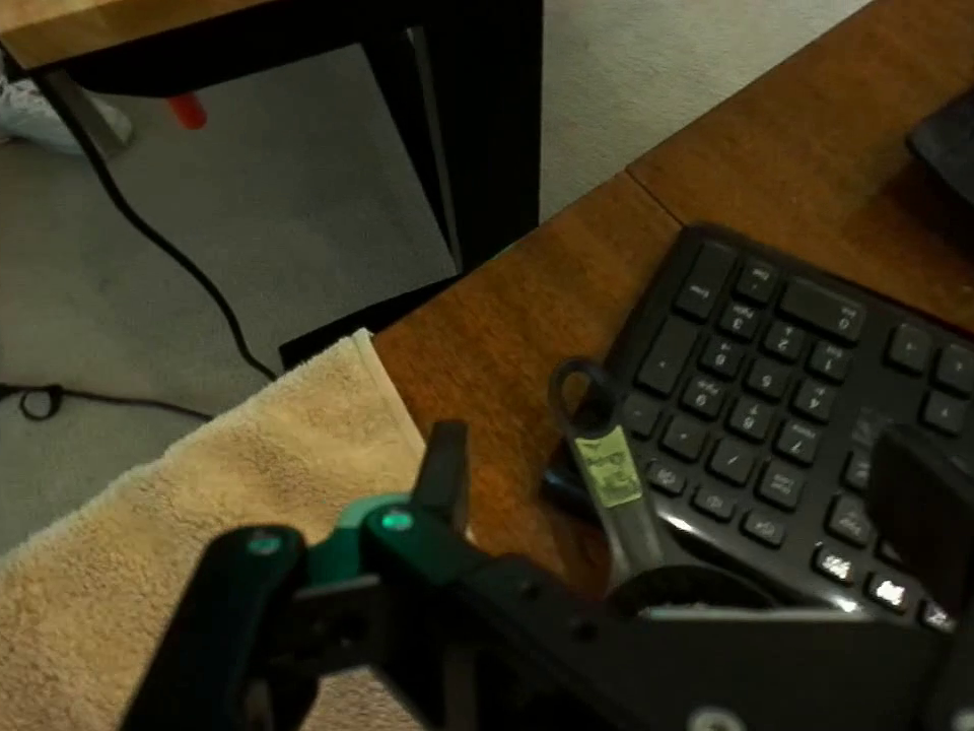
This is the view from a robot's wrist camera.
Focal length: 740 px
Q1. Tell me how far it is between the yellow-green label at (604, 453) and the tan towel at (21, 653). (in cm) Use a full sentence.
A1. The vector from the yellow-green label at (604, 453) to the tan towel at (21, 653) has a length of 21.5 centimetres.

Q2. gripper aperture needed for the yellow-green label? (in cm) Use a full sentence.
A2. The real-world width of the yellow-green label is close to 1.7 centimetres.

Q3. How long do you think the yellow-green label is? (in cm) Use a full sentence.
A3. Along its longest axis, the yellow-green label measures 2.4 centimetres.

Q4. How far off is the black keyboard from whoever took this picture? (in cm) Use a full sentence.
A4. The estimated depth of the black keyboard from the camera is 28.9 centimetres.

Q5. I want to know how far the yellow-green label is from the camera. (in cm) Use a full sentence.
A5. The yellow-green label appears at a camera distance of 25.7 centimetres.

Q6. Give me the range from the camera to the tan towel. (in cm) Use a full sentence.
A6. The picture puts the tan towel at a depth of 26.0 centimetres.

